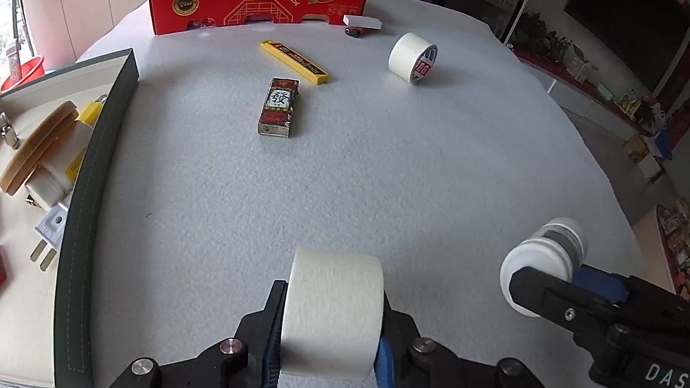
For my lab report, what is the width of the white tape roll at x=332, y=322? Report lengths in m. Roughly is fine.

0.03

From this vantage point, how far off is the white tape roll at x=332, y=322? Report lengths in m. Roughly is fine.

0.08

